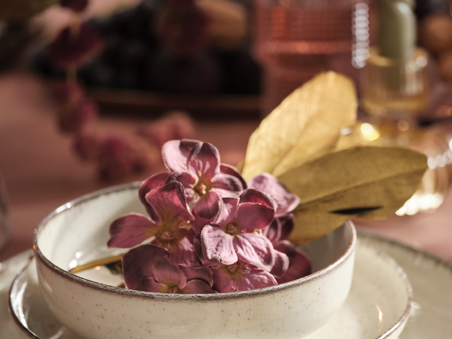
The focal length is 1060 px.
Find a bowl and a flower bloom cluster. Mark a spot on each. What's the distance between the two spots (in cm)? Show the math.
Bowl: pixel (174, 310), depth: about 50.4 cm
Flower bloom cluster: pixel (209, 227), depth: about 51.7 cm
Offset in the image plane: about 4.3 cm
Depth offset = 51.7 - 50.4 = 1.3 cm
Straight-line distance = sqrt(offset in the image plane^2 + depth offset^2) = sqrt(4.3^2 + 1.3^2) = 4.5 cm
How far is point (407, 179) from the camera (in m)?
0.569
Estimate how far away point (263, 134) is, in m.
0.619
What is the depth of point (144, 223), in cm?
54.1
